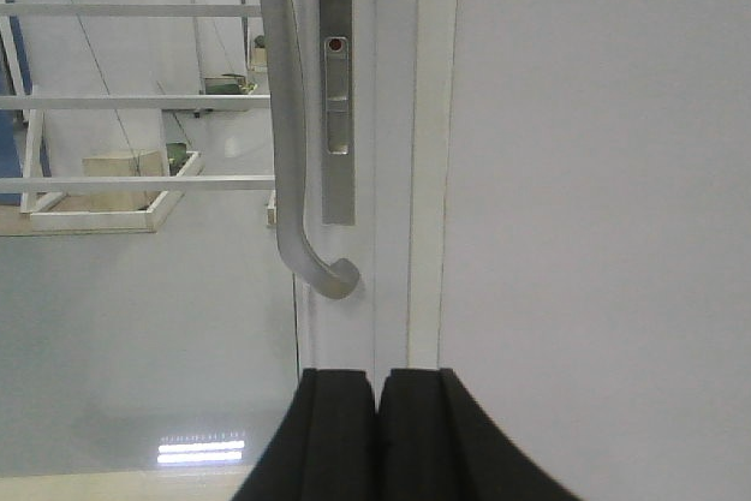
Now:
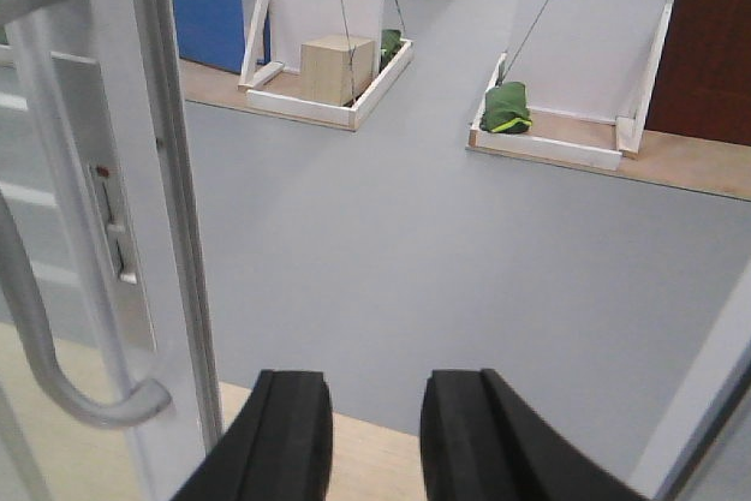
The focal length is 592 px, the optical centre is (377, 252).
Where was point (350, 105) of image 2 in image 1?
[145, 208]
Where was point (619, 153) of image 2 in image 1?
hidden
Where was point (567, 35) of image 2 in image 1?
hidden
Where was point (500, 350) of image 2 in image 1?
hidden
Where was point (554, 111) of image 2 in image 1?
hidden
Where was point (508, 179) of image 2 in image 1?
hidden
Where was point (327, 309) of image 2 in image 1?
[149, 378]
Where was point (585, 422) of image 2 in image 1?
hidden
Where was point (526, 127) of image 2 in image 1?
hidden
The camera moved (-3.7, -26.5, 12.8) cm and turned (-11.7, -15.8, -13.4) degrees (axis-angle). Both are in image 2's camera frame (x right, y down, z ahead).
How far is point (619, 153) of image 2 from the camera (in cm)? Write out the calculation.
Same point in image 1: hidden, so can't triangulate
Estimated depth ≈ 250.5 cm
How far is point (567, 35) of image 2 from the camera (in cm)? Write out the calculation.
Same point in image 1: hidden, so can't triangulate
Estimated depth ≈ 277.1 cm
